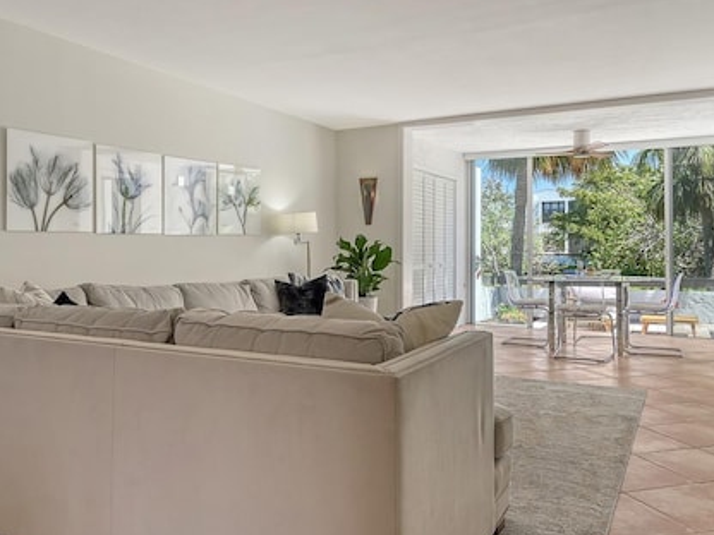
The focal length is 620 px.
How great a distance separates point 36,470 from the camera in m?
1.98

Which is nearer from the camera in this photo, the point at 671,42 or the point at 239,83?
the point at 671,42

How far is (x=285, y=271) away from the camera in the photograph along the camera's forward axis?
6.19 meters

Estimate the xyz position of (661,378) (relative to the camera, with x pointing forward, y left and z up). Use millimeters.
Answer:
(5130, -2497, -907)

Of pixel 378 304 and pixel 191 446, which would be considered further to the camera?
pixel 378 304

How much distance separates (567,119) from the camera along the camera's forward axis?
624 centimetres

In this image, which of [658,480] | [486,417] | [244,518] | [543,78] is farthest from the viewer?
[543,78]

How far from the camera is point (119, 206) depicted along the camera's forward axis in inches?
169

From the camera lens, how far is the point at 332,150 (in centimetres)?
702

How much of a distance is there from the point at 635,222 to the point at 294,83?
16.1 ft

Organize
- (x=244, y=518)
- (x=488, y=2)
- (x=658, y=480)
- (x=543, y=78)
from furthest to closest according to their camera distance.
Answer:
(x=543, y=78), (x=488, y=2), (x=658, y=480), (x=244, y=518)

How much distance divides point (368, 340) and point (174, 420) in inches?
23.4

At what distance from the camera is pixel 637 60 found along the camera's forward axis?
4.49 metres

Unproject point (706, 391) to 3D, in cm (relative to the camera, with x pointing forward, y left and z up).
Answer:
(463, -258, -92)

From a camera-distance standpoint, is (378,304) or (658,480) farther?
(378,304)

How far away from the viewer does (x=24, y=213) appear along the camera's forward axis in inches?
143

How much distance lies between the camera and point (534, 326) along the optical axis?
8310 mm

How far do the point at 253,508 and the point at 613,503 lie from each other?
171cm

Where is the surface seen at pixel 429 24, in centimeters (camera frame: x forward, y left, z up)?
(368, -43, 145)

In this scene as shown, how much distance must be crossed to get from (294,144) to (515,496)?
14.9 ft

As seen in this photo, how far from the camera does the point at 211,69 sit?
457 centimetres

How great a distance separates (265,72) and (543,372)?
3.35 m

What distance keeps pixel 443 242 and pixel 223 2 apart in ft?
17.5
